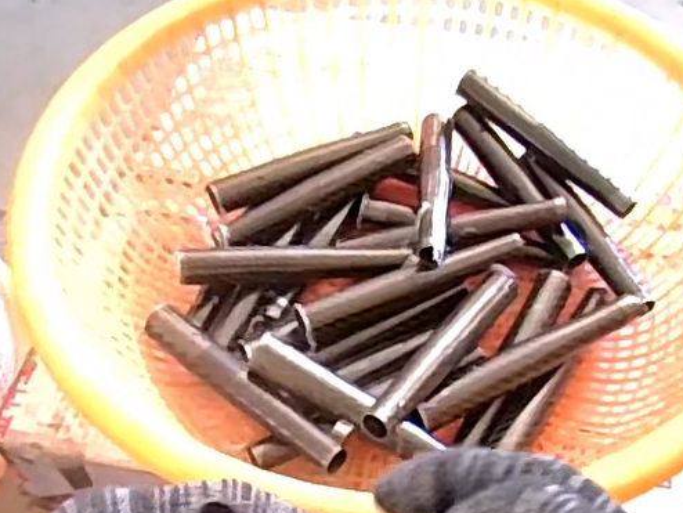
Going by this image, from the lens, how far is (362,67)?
2.023 feet

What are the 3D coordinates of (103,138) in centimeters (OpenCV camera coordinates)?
(-14.2, -6.9, 51.4)

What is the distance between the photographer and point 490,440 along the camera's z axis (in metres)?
0.464

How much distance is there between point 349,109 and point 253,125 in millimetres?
72

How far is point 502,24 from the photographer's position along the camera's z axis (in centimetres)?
58.6

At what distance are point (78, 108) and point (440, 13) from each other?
0.258 meters

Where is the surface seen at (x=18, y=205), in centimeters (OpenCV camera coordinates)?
(-16.5, -2.6, 43.9)

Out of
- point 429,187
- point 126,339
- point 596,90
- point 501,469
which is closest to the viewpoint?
point 501,469

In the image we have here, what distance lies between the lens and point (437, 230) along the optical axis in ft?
1.660

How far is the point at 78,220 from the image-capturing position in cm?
48.3

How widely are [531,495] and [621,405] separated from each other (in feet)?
0.957

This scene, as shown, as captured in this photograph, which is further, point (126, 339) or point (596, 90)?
point (596, 90)

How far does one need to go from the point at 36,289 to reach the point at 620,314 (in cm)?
31.7

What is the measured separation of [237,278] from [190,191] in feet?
0.288

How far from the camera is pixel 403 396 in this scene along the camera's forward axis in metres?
0.435

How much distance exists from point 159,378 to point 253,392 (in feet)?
0.241

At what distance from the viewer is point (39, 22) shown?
1251 mm

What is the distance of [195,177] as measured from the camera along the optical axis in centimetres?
58.4

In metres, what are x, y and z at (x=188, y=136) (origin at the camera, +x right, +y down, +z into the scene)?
(-0.103, -0.081, 0.580)

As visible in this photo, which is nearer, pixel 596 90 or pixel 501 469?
pixel 501 469

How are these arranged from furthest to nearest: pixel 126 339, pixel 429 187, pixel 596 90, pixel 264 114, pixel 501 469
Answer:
1. pixel 596 90
2. pixel 264 114
3. pixel 429 187
4. pixel 126 339
5. pixel 501 469

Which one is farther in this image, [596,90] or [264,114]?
[596,90]

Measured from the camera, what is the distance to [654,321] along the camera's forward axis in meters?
0.506
